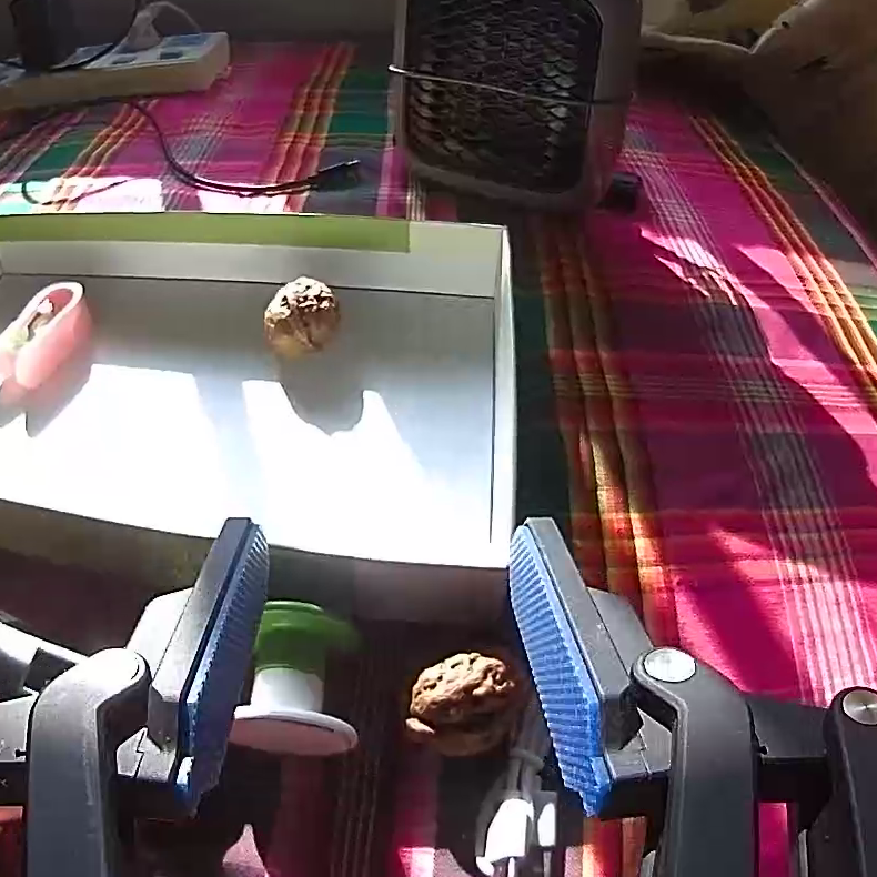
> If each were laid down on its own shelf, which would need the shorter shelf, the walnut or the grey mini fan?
the walnut
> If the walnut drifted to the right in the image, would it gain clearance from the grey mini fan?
no
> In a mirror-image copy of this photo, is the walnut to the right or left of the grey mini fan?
right
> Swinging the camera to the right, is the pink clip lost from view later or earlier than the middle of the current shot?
earlier
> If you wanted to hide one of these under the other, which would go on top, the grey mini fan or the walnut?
the grey mini fan
